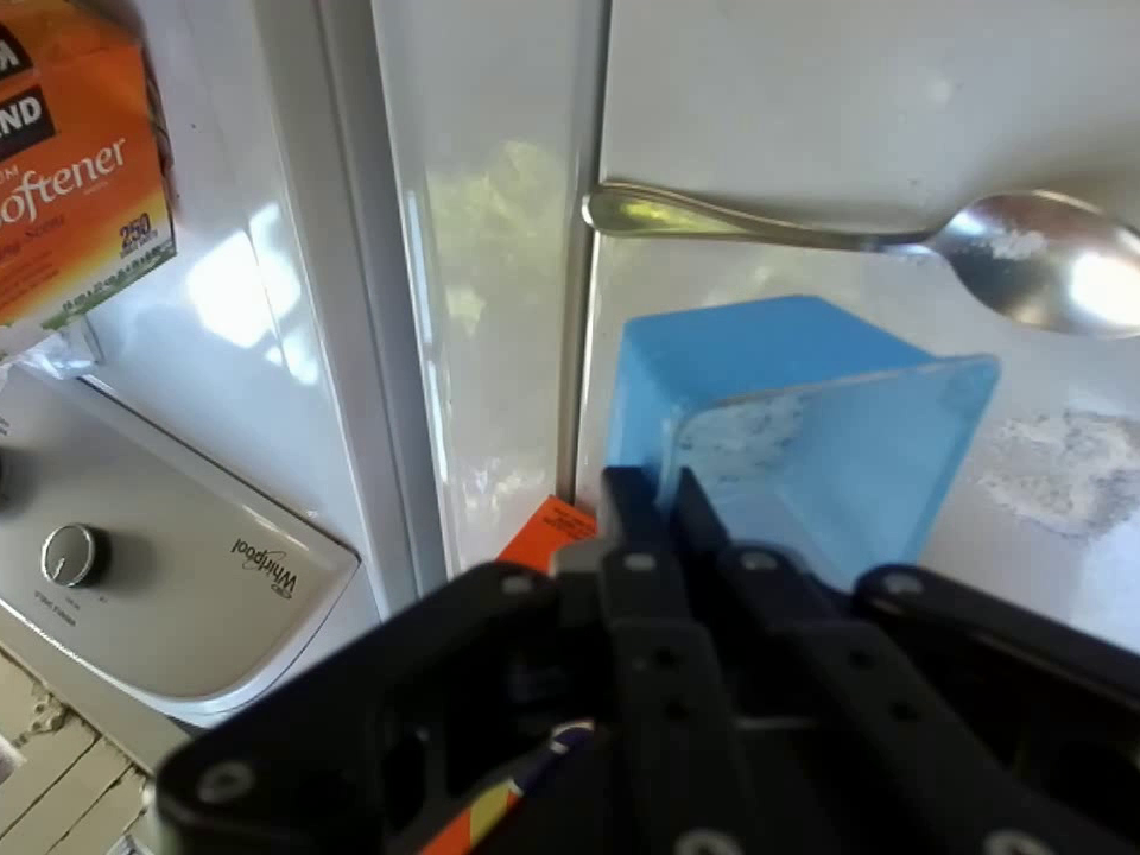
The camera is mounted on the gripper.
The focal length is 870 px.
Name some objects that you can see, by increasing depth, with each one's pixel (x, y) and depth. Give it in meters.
white powder pile: [1014, 244]; 0.210 m
orange box: [556, 524]; 0.411 m

